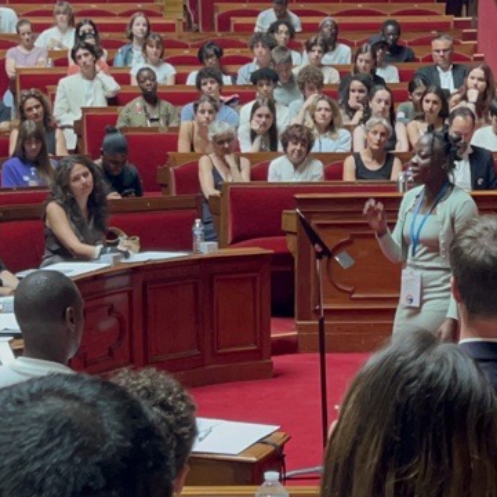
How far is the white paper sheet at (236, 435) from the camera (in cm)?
367.2
